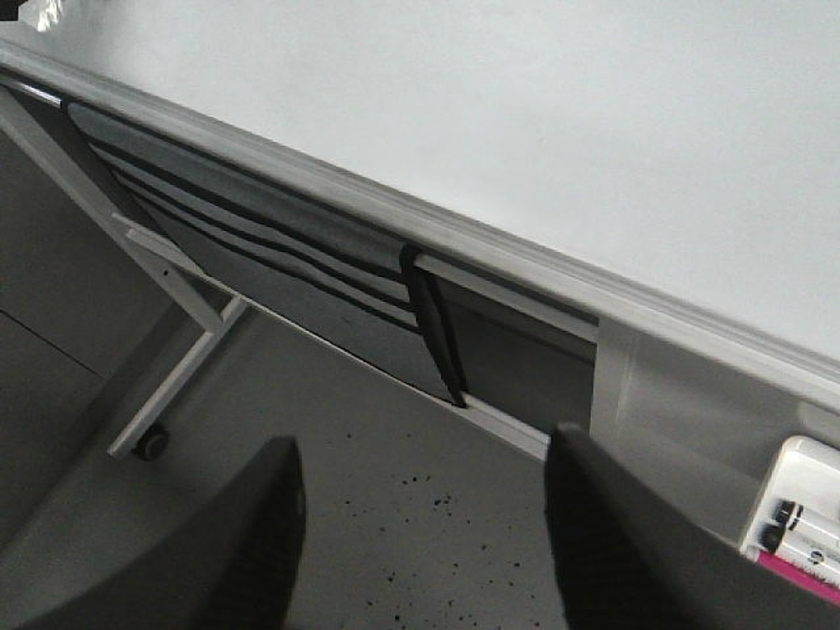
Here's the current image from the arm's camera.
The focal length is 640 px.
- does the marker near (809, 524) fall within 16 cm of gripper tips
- Nope
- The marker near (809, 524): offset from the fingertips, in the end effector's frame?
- 20.3 cm right, 15.8 cm down, 17.6 cm forward
